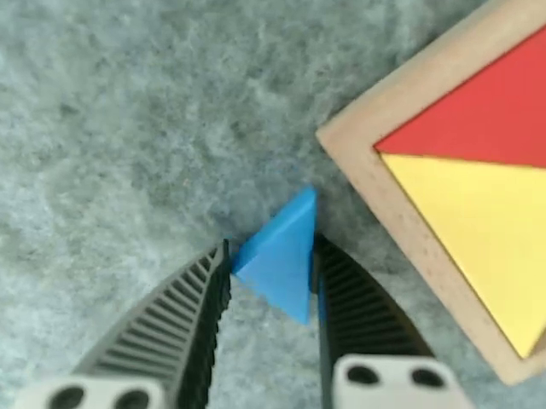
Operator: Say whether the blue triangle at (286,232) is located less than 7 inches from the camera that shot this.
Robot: Yes.
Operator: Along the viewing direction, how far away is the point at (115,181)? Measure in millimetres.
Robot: 106 millimetres.
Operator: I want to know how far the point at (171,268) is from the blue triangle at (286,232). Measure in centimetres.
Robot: 3.8 centimetres.
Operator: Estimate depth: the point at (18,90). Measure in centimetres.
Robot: 9.5 centimetres.
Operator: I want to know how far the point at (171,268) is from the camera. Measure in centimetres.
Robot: 11.8 centimetres.
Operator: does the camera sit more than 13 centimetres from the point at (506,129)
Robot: No.
